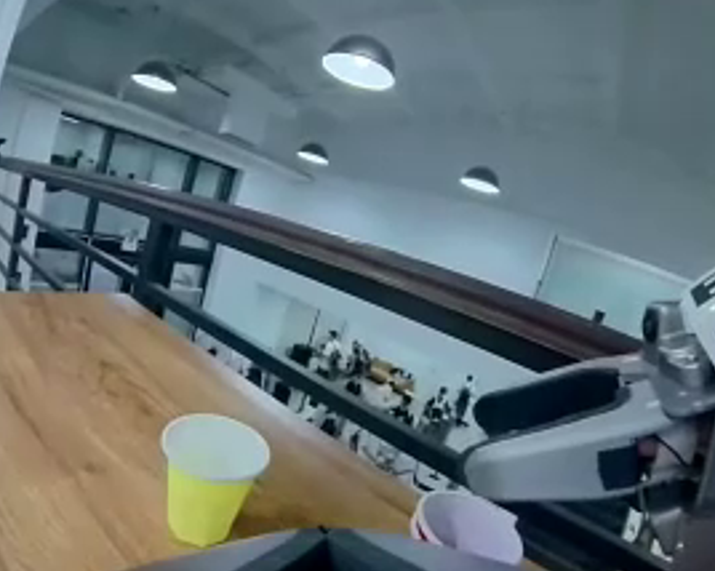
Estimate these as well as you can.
* **depth reading for point (25, 313):** 48 cm
* **deeper object, point (612, 318) vs point (382, 217):** Point (382, 217)
* **distance from camera to point (369, 164):** 645 cm
* **point (665, 292) distance from lens:** 498 cm
